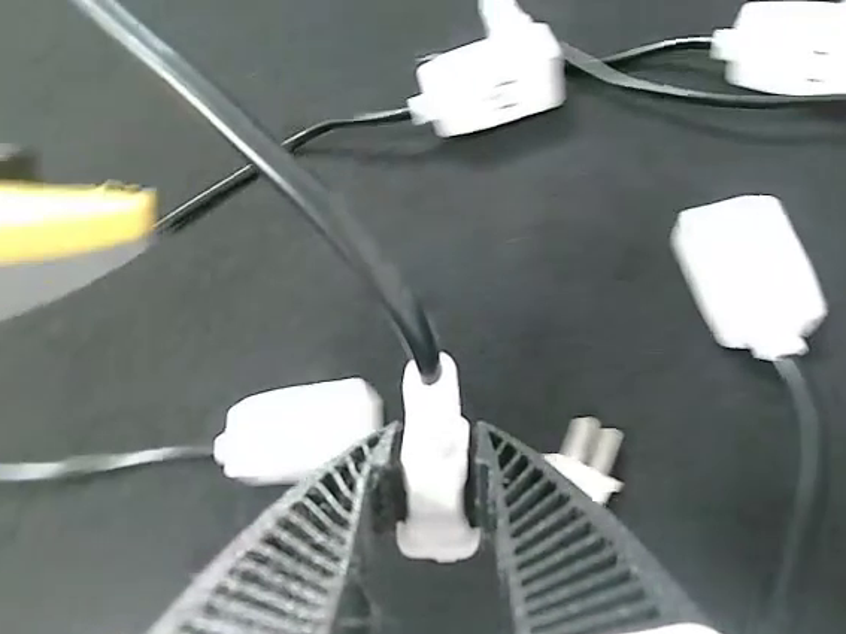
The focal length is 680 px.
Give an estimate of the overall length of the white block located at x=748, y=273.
Roughly 61 millimeters
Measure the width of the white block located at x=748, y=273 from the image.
Roughly 40 millimeters
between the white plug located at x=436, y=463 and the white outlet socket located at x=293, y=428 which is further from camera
The white outlet socket
